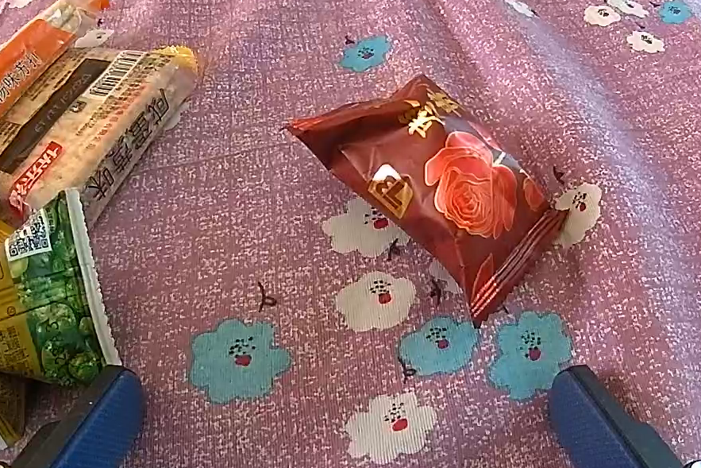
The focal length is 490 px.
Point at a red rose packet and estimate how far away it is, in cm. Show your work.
Location: (408, 152)
Edge pixels: (362, 102), (525, 273)
Apparent size = √((525 − 362)² + (273 − 102)²) = 236 px
Real size ≈ 6.2 cm
Depth = focal length × real size ÷ apparent size = 490 × 6.2 ÷ 236 = 12.9 cm
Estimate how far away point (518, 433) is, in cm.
10.4
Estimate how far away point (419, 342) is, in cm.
12.0
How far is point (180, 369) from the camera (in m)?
0.12
